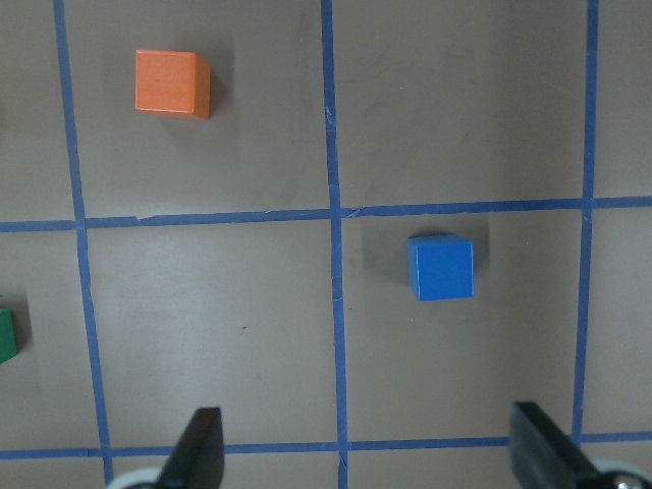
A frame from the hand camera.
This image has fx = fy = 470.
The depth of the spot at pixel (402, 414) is 0.47 m.
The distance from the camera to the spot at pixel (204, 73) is 0.41 m.
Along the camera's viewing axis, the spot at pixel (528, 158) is 0.44 m out.
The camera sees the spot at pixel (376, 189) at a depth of 0.44 m.
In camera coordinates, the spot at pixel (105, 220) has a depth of 0.45 m.
